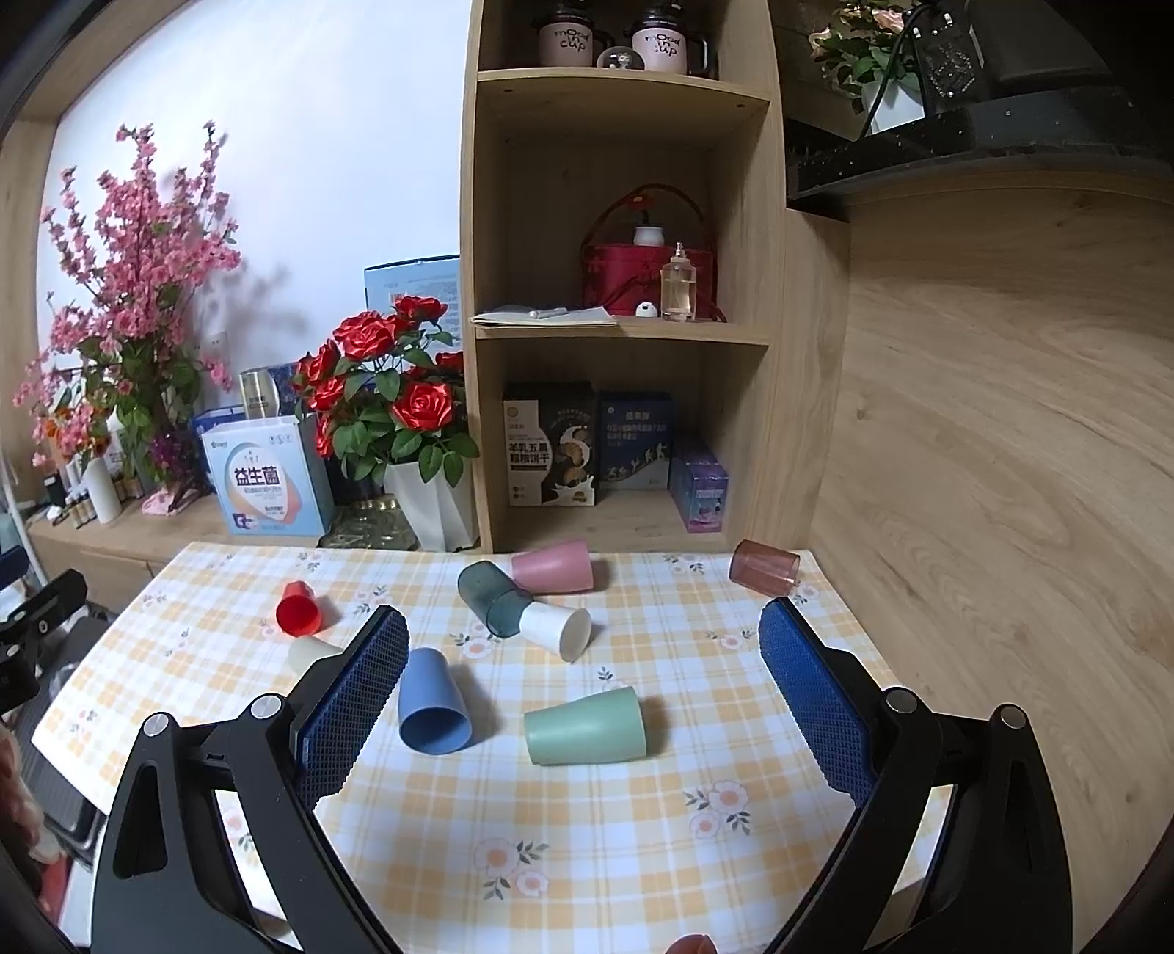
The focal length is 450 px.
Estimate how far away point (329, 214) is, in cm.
78.6
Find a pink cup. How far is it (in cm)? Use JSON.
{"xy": [551, 567], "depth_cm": 60.2}
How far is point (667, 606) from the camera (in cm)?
60.3
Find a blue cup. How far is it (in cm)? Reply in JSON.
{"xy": [431, 700], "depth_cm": 36.9}
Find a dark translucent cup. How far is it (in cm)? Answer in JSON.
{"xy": [493, 599], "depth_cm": 53.8}
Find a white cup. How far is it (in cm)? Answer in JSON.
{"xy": [557, 629], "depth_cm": 48.7}
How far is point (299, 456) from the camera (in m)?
0.73
